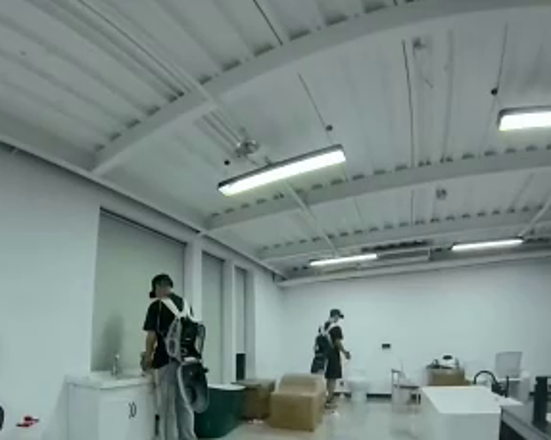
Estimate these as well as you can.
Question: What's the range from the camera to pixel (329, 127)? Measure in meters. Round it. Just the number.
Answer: 2.77

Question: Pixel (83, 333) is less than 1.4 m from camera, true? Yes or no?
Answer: No

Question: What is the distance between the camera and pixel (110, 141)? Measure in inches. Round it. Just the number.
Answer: 100

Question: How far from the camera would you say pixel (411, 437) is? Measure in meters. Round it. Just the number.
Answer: 2.83

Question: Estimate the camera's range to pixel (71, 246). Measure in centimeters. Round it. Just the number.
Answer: 230

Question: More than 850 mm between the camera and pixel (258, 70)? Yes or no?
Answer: Yes

